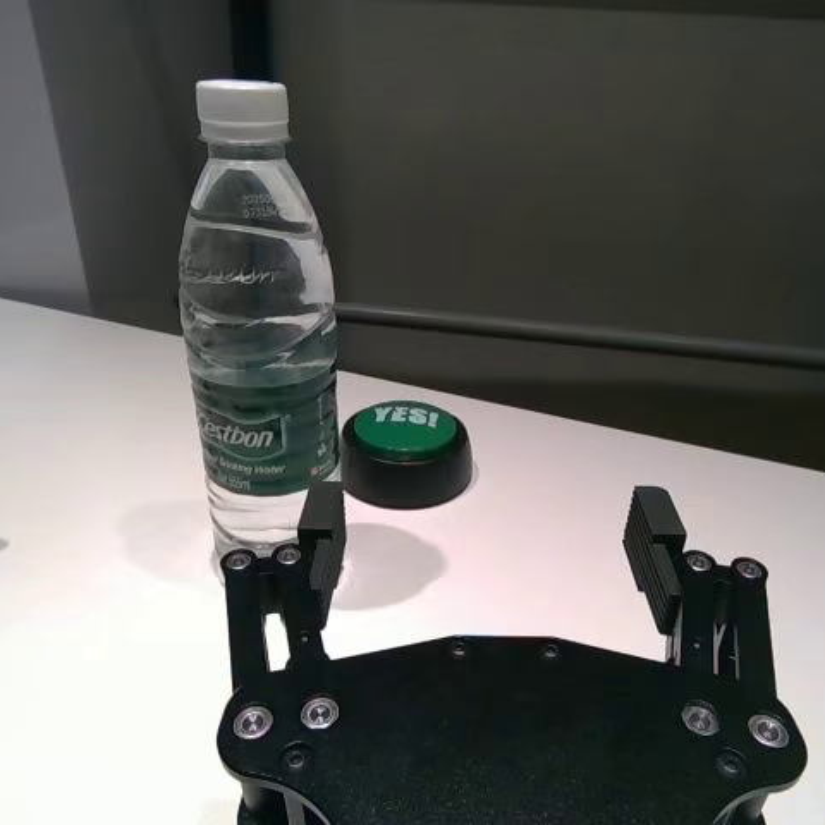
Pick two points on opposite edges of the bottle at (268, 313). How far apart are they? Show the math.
True size ≈ 6.2 cm
Opposite edges: (180, 321), (334, 308)
Apparent size = √((334 - 180)² + (321 - 308)²) = 155 px
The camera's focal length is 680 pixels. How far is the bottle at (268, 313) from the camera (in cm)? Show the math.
Distance = focal length × true size / apparent size = 680 × 6.2 / 155 = 27.2 cm
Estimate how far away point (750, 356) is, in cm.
76.1
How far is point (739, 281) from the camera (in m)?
0.928
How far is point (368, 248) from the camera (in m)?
1.012
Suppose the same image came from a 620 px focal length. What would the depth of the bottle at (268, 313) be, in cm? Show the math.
Distance = focal length × true size / apparent size = 620 × 6.2 / 155 = 24.8 cm
